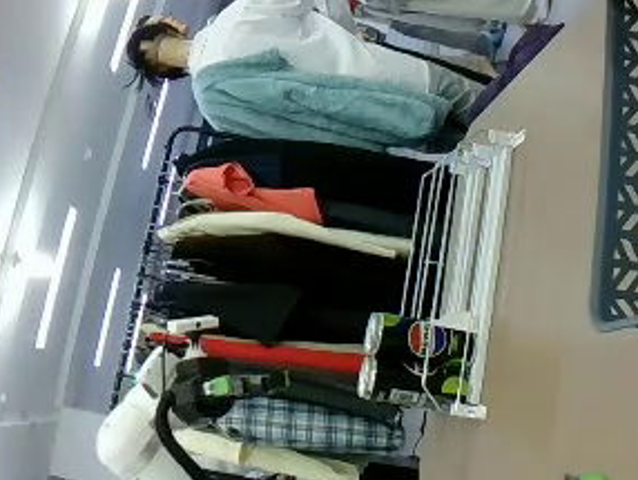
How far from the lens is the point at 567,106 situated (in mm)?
972

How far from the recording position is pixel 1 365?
3.401 meters

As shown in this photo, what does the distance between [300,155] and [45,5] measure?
1906 millimetres

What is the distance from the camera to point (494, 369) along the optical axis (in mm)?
1036

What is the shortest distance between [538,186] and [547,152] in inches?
1.79

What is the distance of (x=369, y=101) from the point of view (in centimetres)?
186.6

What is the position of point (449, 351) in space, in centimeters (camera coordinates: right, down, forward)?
(19.3, 16.7, 118.5)

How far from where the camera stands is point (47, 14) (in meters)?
3.286

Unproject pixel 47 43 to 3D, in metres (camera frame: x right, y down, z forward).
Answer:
(-1.203, -0.858, 3.364)

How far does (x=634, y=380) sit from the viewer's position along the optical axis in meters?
0.651

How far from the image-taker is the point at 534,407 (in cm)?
85.6

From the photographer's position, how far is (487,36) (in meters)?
2.835

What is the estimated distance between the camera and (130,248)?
200.47 inches

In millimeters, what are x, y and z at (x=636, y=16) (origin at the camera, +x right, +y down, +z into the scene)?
(212, -150, 500)
